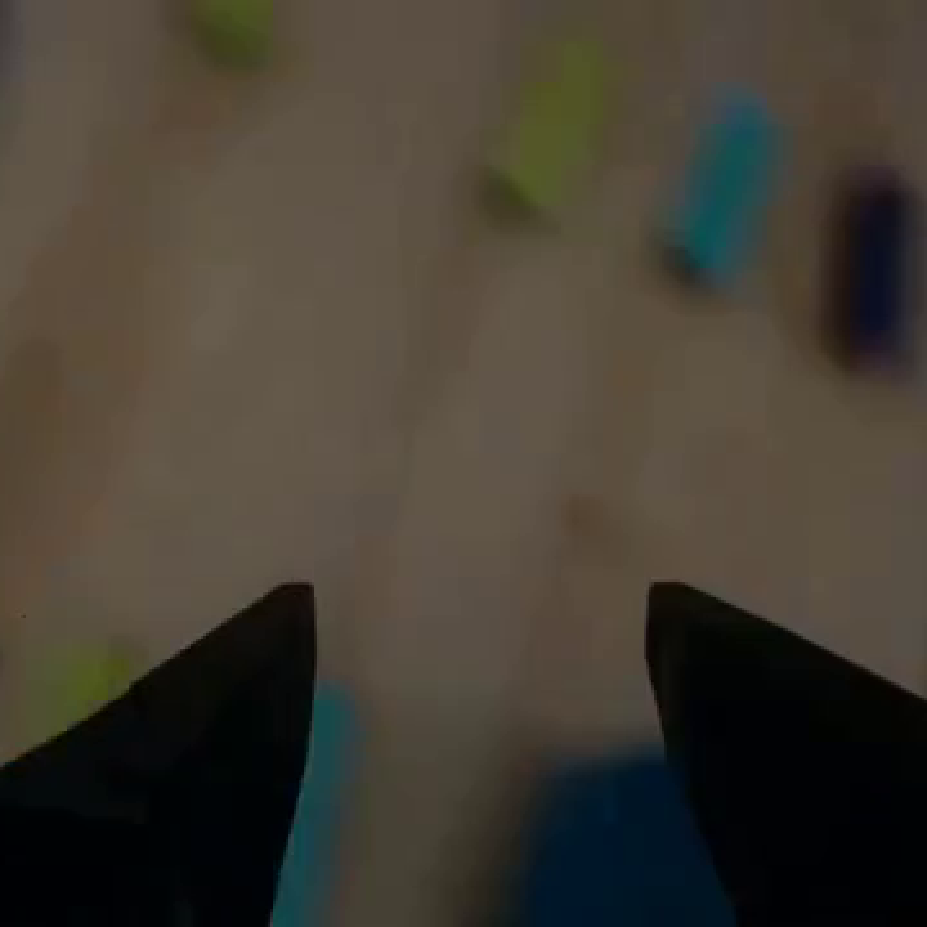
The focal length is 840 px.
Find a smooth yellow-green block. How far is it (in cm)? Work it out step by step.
Position in the image: (547, 153)
Endpoints: (520, 107), (595, 142)
Span in pixels = √((595 - 520)² + (142 - 107)²) = 83 px
True span ≈ 3.2 cm
Distance from the camera = focal length × true span / span in pixels = 840 × 3.2 / 83 = 32.4 cm
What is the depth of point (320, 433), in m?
0.28
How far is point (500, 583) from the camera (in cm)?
27.8
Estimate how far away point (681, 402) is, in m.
0.30
